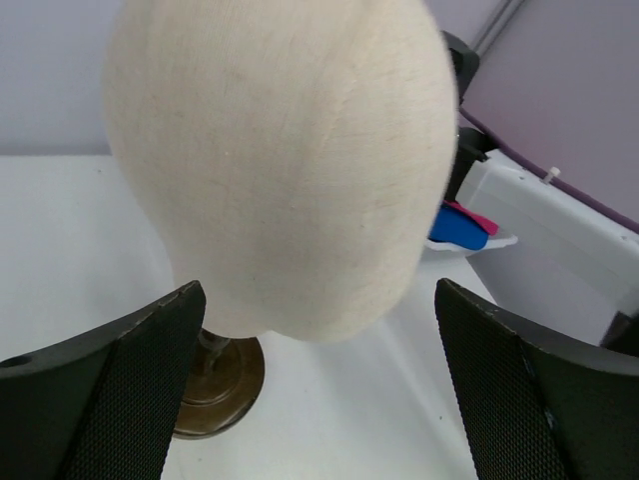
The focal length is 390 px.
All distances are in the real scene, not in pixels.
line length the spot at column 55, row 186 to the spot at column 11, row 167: 61 mm
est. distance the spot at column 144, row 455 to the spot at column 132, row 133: 128 mm
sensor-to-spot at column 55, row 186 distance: 547 mm
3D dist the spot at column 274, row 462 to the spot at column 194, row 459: 89 mm
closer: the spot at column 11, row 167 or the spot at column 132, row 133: the spot at column 132, row 133
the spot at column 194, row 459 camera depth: 417 mm
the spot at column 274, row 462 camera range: 445 mm
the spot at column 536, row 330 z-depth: 94 mm
